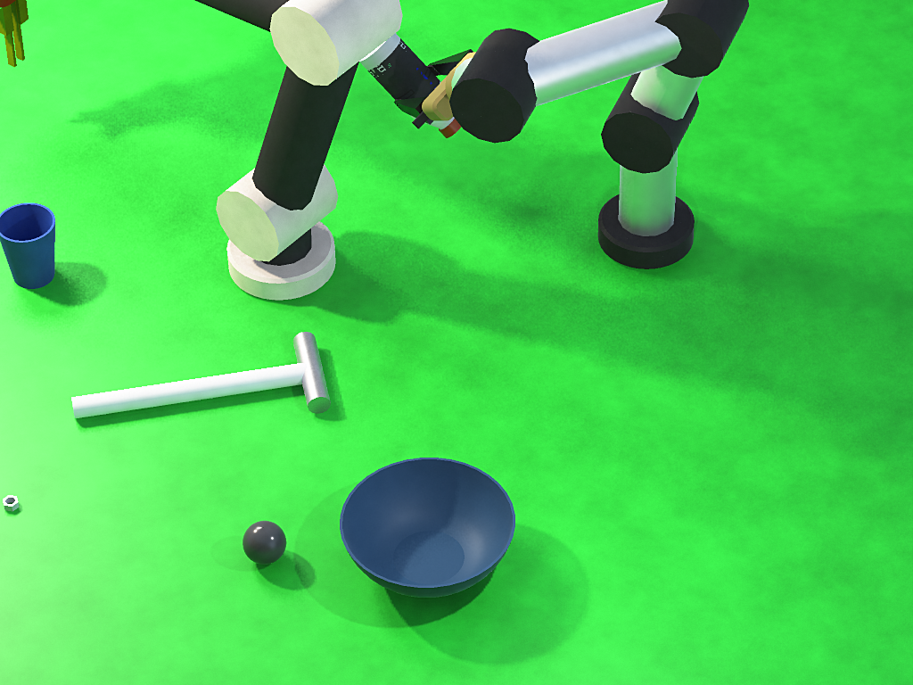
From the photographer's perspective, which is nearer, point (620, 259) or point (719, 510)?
point (719, 510)

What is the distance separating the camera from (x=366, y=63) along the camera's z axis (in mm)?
3359

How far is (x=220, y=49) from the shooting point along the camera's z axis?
3.700 m

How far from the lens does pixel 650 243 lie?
3.356m

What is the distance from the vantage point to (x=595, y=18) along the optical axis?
12.253ft

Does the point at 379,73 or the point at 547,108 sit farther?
the point at 547,108

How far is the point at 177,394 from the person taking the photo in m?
3.207

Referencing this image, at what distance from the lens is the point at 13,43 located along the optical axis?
3487 millimetres

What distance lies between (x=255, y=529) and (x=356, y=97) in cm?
80.1

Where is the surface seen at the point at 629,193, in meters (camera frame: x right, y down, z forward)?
(0.207, -0.177, 3.332)

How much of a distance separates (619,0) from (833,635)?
44.43 inches

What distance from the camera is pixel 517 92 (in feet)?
10.095

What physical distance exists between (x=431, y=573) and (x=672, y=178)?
60.6 cm

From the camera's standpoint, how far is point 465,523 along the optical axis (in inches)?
120.73

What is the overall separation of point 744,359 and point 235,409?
1.954ft

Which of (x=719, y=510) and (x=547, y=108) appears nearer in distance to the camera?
(x=719, y=510)

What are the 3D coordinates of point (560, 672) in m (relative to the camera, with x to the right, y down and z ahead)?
(0.109, 0.346, 2.929)

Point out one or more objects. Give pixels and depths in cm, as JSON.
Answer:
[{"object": "bowl", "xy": [427, 526], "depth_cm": 307.3}, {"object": "bottle", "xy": [405, 76], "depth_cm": 335.9}]
